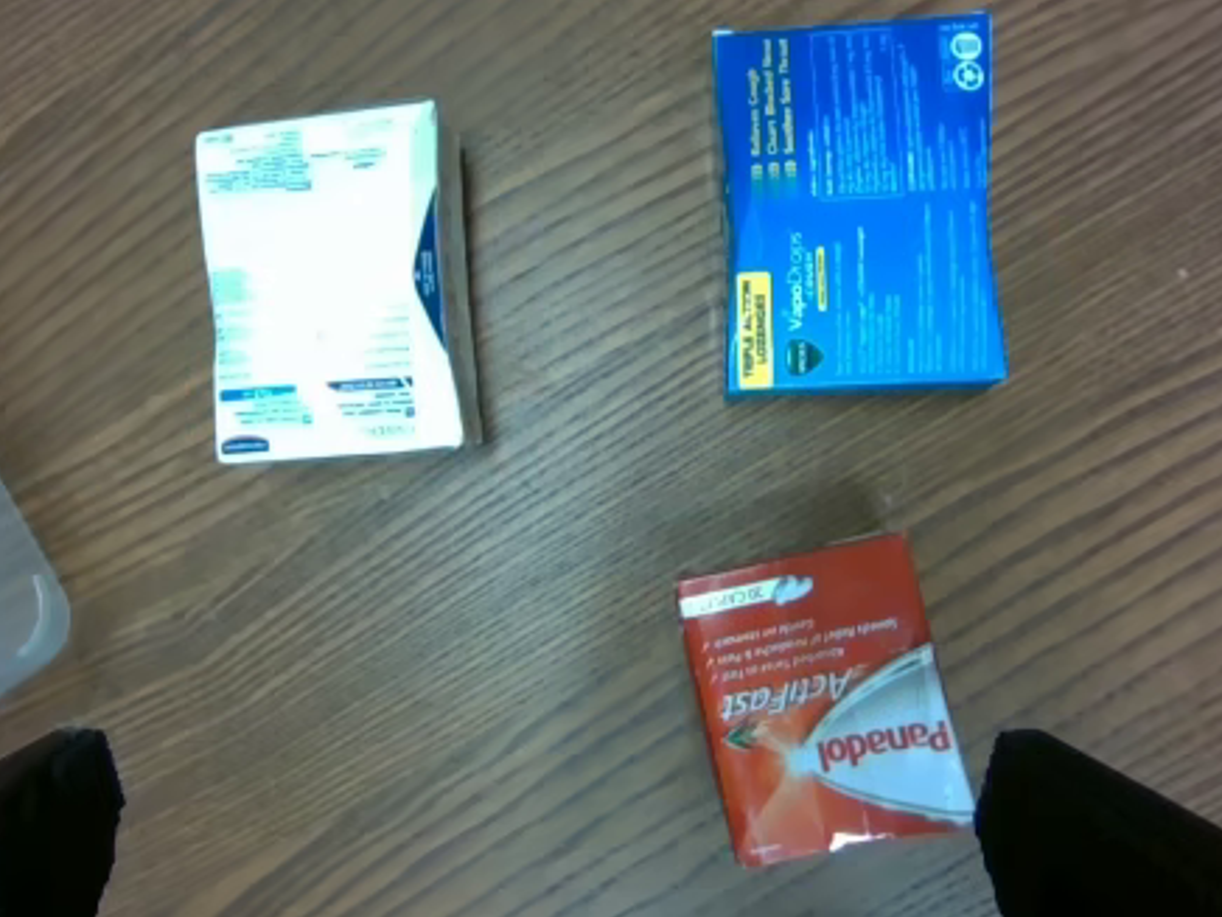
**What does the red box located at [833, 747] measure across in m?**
0.068m

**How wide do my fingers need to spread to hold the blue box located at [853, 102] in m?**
0.075m

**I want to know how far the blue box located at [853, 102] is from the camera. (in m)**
0.273m

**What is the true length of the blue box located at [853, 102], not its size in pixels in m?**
0.111m

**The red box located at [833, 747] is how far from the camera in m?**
0.268m

